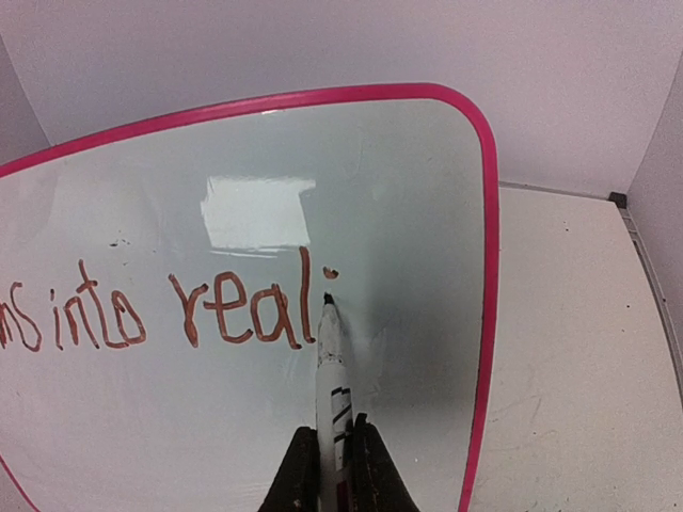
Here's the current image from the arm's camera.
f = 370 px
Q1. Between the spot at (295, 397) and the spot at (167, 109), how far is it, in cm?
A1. about 56.6 centimeters

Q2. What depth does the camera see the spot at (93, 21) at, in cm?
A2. about 42.5 centimeters

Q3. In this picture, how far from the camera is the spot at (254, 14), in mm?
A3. about 402 millimeters

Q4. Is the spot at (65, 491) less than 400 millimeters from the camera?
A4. yes

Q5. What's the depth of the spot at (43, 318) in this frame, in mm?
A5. about 149 millimeters

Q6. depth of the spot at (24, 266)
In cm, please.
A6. about 14.4 centimeters

